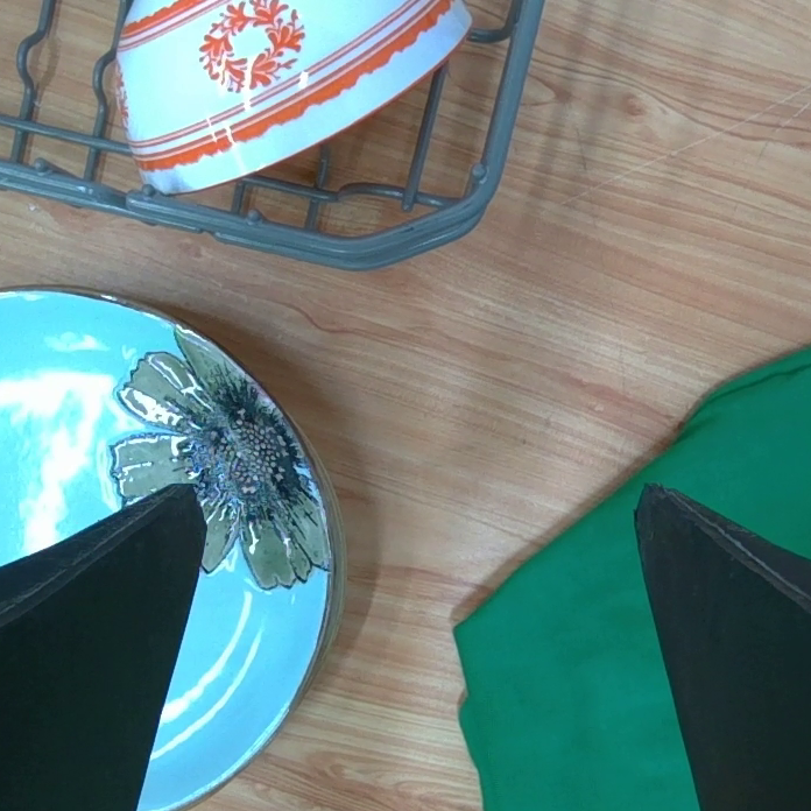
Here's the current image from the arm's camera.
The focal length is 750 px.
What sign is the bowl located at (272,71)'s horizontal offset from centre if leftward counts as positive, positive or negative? positive
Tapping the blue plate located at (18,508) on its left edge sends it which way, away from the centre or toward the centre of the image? toward the centre
